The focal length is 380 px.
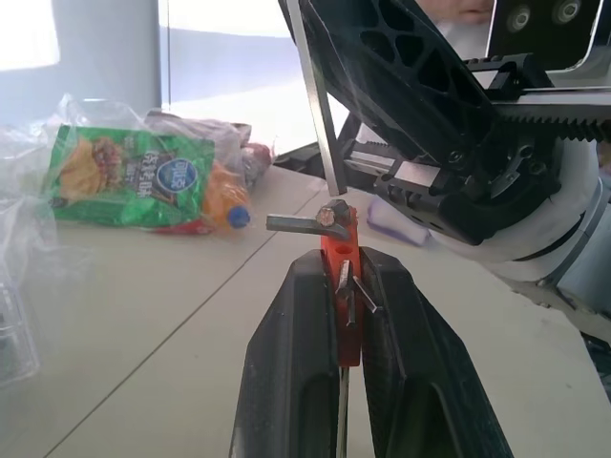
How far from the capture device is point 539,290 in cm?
16.6

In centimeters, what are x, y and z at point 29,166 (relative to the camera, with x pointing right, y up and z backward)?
(-33.5, 8.1, -45.4)

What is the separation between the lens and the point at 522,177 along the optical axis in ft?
0.374

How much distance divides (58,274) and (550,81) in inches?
15.27

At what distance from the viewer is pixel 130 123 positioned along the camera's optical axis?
520 mm

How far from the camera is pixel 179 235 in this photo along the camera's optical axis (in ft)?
1.555

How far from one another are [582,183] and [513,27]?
5.8cm

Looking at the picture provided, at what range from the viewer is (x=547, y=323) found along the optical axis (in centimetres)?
43.7

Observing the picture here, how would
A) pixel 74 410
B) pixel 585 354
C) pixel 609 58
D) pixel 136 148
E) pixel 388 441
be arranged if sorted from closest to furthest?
pixel 388 441 < pixel 609 58 < pixel 74 410 < pixel 585 354 < pixel 136 148

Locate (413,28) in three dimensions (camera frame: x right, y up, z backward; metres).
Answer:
(0.027, 0.050, -0.092)

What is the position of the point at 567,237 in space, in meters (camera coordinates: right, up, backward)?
(0.102, -0.002, -0.144)

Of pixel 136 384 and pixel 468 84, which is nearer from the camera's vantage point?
pixel 468 84

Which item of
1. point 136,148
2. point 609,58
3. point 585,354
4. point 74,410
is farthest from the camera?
point 136,148

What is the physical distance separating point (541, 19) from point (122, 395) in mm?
322

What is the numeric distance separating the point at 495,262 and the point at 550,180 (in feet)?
0.165

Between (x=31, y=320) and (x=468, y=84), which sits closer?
(x=468, y=84)

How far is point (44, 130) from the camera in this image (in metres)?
0.497

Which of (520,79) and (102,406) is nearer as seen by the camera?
(520,79)

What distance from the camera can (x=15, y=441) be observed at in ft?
0.777

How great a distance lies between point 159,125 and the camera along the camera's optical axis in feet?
1.754

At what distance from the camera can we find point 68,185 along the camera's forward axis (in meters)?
0.463

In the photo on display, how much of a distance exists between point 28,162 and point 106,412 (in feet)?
1.139
